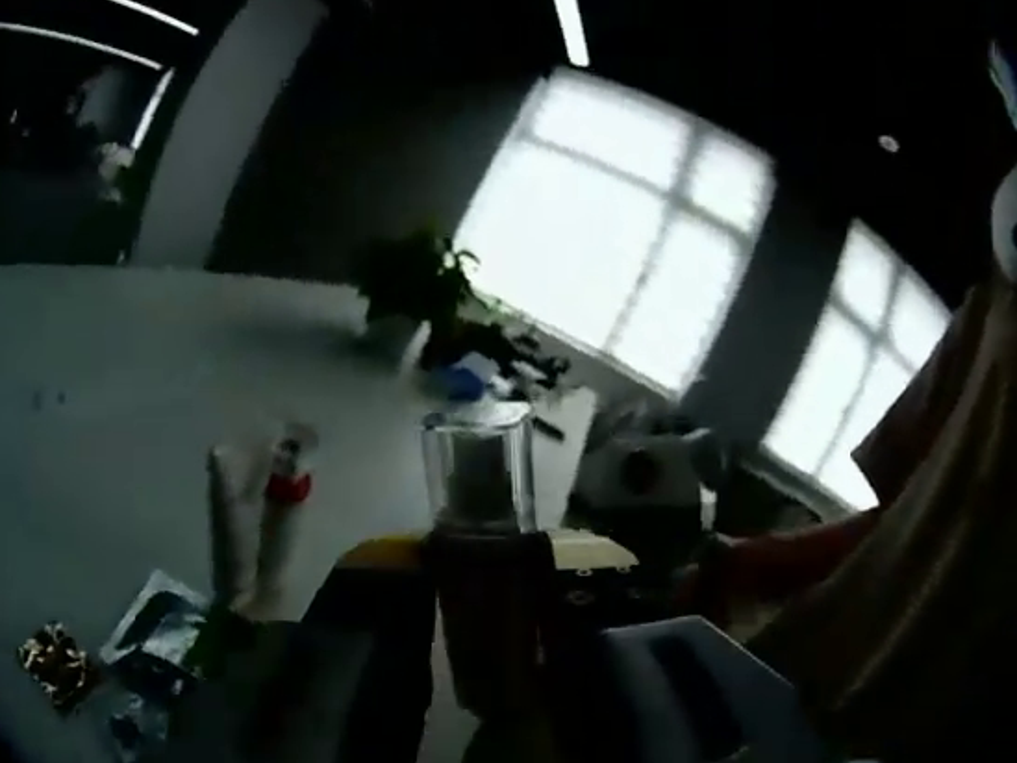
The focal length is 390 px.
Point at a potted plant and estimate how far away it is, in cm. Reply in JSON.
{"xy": [414, 278], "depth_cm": 97.8}
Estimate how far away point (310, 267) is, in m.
2.718
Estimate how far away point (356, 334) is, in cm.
110.3
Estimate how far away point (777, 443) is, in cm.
178.6
